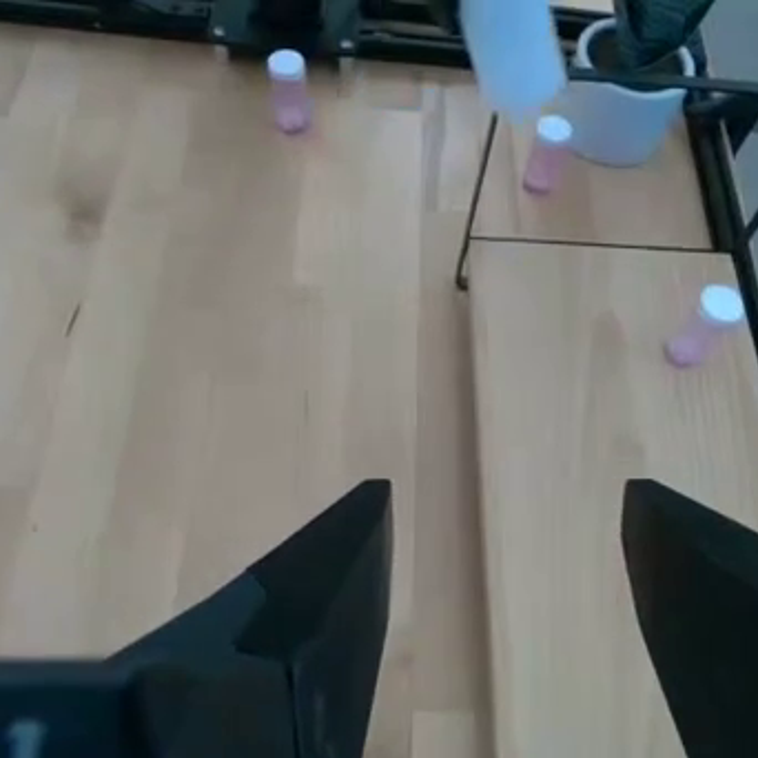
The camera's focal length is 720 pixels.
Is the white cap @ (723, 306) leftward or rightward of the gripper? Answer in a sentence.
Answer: The side of the gripper that the white cap @ (723, 306) is on is the right.
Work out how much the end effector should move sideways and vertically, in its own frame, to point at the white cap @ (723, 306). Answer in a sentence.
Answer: To line the gripper up with the white cap @ (723, 306) in its own frame, it should move 16.6 cm right and 4.9 cm down.
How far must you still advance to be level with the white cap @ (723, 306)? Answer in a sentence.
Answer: In the pointing direction, the distance still to close between the jaws and the white cap @ (723, 306) is 32.4 cm.
